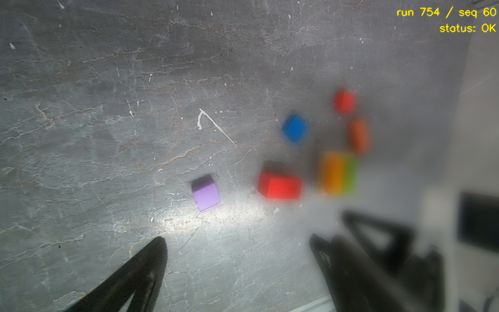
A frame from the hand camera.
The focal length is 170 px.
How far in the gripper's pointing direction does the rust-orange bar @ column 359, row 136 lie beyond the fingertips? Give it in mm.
The rust-orange bar @ column 359, row 136 is 246 mm ahead.

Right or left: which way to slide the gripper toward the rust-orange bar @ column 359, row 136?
The answer is right.

